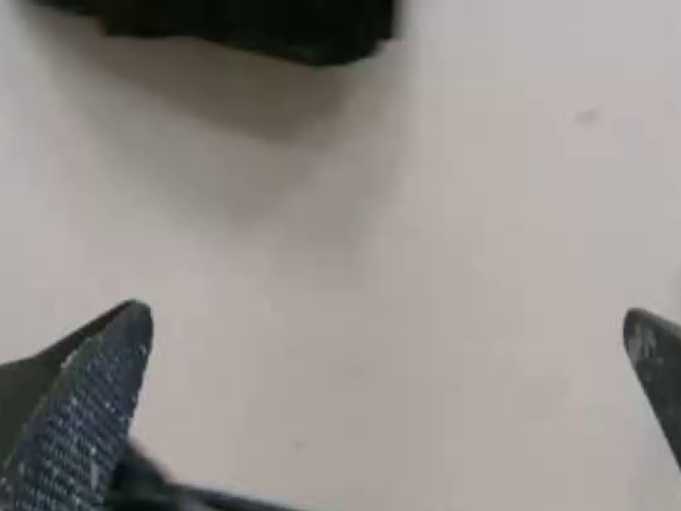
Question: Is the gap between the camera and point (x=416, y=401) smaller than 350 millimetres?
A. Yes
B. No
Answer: B

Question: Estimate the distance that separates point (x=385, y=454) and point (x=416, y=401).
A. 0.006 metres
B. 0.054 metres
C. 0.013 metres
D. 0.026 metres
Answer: B

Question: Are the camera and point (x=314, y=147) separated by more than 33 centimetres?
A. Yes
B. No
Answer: A

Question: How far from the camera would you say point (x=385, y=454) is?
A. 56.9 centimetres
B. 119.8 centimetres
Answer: A

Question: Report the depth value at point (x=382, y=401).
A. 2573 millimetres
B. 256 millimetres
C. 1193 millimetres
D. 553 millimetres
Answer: D

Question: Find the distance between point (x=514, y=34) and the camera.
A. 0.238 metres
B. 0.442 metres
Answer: B

